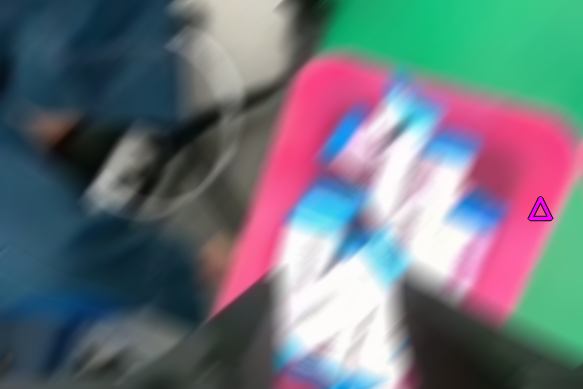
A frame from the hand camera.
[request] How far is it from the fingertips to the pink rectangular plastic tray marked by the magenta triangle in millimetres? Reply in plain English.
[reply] Distance from the fingertips to the pink rectangular plastic tray marked by the magenta triangle: 125mm.
